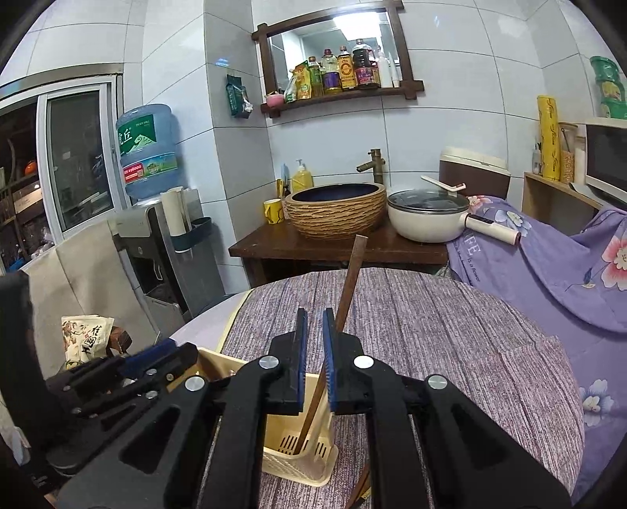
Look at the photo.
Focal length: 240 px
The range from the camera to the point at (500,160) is 0.68m.
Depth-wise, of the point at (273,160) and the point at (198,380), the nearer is the point at (198,380).
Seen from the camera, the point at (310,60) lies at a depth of 0.83m.
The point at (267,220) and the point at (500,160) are 1.09m apart.
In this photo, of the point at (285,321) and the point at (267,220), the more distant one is the point at (267,220).
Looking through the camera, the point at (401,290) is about 0.51m away.
